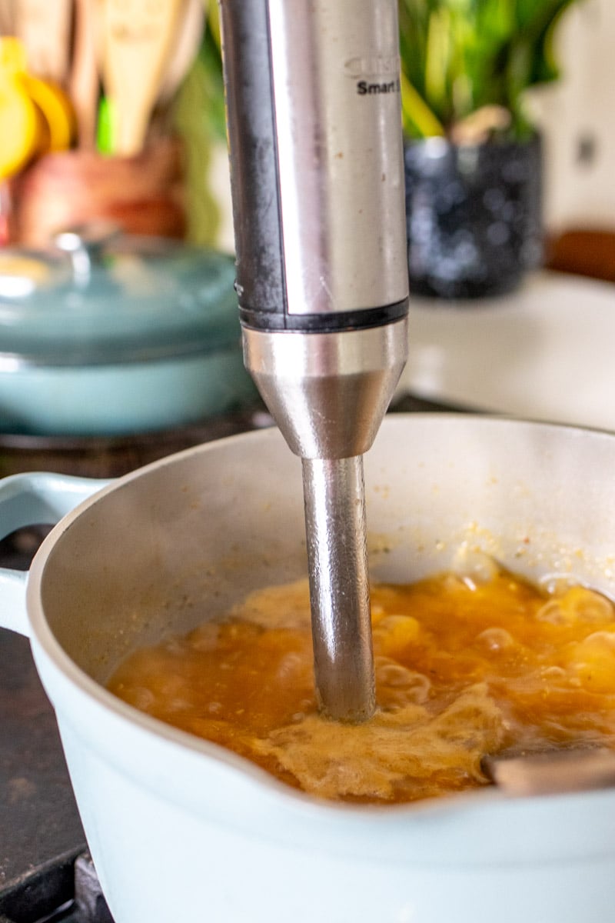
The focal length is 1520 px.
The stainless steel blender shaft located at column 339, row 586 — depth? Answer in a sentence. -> Looking through the camera, the stainless steel blender shaft located at column 339, row 586 is about 25.4 in away.
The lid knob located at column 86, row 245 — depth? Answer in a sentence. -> Looking through the camera, the lid knob located at column 86, row 245 is about 40.3 in away.
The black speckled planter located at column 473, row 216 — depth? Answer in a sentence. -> Looking through the camera, the black speckled planter located at column 473, row 216 is about 51.9 in away.
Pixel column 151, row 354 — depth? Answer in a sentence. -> Looking through the camera, pixel column 151, row 354 is about 38.1 in away.
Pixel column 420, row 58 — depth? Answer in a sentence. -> Looking through the camera, pixel column 420, row 58 is about 52.0 in away.
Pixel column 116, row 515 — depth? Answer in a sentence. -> Looking through the camera, pixel column 116, row 515 is about 27.0 in away.
